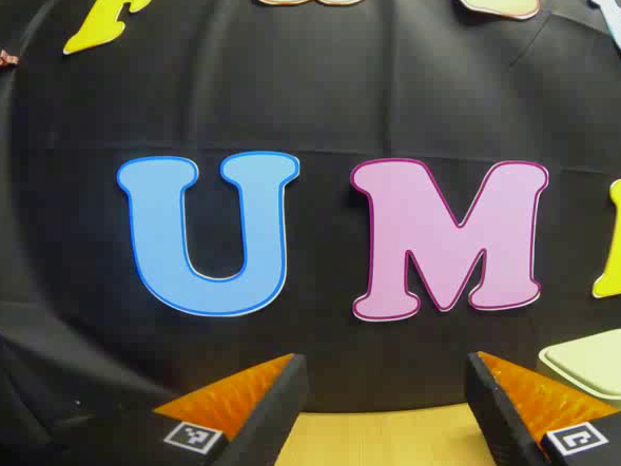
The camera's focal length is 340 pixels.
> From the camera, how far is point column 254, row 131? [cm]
Estimated at 53.1 cm.
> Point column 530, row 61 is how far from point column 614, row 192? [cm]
~36.2 cm
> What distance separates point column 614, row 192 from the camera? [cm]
Maybe 48.2 cm.
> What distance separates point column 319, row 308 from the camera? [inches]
I'd estimate 22.3 in.
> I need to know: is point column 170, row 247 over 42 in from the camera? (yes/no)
No
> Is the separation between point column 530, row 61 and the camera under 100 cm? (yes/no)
Yes
